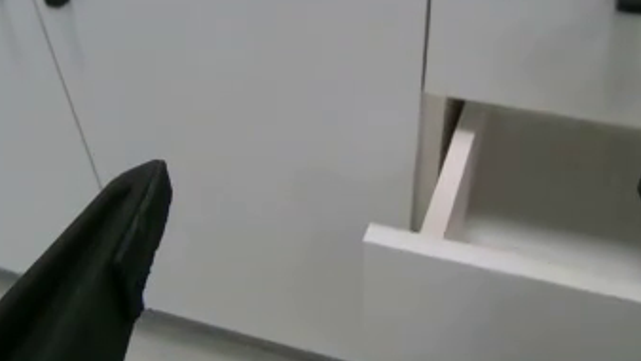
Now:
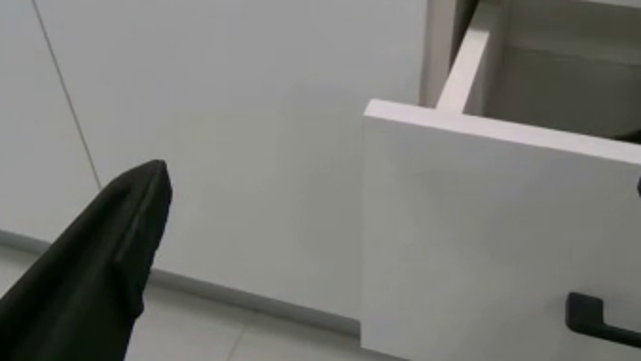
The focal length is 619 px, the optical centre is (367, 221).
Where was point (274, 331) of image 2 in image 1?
out of view
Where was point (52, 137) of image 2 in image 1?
[77, 200]
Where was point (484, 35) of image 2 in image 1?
[470, 136]
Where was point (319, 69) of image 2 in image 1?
[324, 156]
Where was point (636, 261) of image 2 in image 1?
out of view
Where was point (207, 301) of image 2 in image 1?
[217, 340]
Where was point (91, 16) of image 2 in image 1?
[118, 102]
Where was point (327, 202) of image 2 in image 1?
[329, 265]
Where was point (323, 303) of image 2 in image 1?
[325, 349]
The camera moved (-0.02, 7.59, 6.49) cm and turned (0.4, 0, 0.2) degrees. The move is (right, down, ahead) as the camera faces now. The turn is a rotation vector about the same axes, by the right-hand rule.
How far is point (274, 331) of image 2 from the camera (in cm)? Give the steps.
Same point in image 1: out of view, so can't triangulate
Depth by eye ~ 84.3 cm
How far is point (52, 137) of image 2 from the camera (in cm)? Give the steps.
Same point in image 1: (77, 200)
Lens distortion: small
With the camera's turn undone = (77, 200) rotated by (-0.4, 0, -0.2) degrees = (77, 205)
Disparity in y = 205 - 137 = 68 px
Pixels from centre = 205 - 221 = -16 px
Depth = (focal length * move down - pixels from centre * move ahead) / disparity = (619 * 7.59 - (-16) * 6.49) / 68 = (4698.21 - (-103.84)) / 68 = 4802.05 / 68 = 70.6 cm
